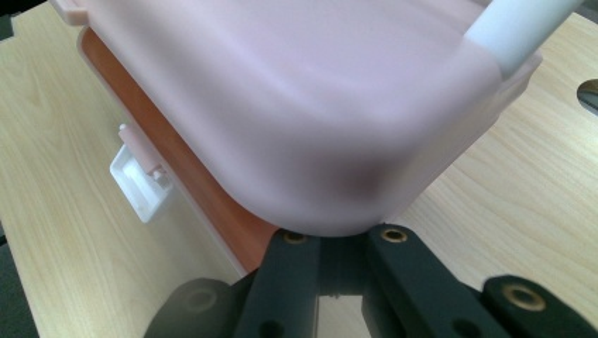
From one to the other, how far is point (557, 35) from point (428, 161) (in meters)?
0.368

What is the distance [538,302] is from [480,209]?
0.751 feet

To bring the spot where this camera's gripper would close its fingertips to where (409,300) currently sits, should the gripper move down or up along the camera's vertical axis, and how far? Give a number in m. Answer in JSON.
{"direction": "down", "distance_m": 0.016}

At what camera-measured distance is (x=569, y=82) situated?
29.9 cm

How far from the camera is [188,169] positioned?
0.428ft

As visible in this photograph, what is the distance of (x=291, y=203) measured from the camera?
77 mm

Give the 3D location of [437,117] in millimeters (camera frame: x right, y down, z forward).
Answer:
(34, -12, 74)

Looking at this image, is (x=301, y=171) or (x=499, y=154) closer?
(x=301, y=171)

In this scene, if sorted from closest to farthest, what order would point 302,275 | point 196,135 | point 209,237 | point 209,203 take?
point 302,275
point 196,135
point 209,203
point 209,237

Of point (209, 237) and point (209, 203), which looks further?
point (209, 237)

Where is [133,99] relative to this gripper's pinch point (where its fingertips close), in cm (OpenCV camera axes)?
(-9.4, -4.2, 4.4)

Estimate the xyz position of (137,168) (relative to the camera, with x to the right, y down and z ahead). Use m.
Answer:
(-0.091, 0.000, 0.173)

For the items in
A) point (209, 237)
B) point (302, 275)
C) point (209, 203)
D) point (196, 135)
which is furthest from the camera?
point (209, 237)

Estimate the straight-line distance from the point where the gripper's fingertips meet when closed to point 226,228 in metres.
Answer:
0.041

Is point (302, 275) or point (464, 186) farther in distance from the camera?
point (464, 186)

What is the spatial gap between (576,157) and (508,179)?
0.211 feet

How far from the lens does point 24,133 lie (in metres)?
0.323

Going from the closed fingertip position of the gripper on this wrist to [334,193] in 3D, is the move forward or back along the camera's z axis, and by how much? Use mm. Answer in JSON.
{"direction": "back", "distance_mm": 38}

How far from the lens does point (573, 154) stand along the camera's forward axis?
268 mm

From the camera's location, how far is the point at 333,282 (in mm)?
82

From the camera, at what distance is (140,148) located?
15.1cm

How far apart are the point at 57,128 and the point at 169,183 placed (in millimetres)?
258

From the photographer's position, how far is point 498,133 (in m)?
0.282

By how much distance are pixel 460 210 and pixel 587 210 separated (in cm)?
9.9

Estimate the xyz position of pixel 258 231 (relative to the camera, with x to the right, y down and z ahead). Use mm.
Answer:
(-14, 23, 110)

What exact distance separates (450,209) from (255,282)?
24.1cm

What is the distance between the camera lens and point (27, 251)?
0.267 m
